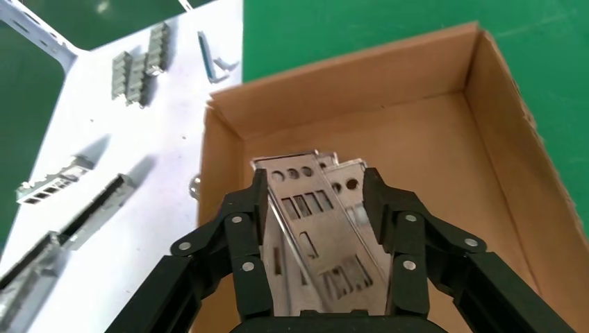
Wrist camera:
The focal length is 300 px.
- what depth is pixel x=64, y=126 at
- Estimated at 568 mm.
- Tell me how far into the scene pixel x=476, y=125 sits, measured from the camera.
- About 200 mm.
- Does pixel x=42, y=199 fall at a range of less than 300 mm from the camera?
- no
- From the camera, how far is pixel x=22, y=255?
- Approximately 475 mm.
- Of pixel x=241, y=284 and pixel x=253, y=136, which has the smaller depth?
- The closer one is pixel x=241, y=284.
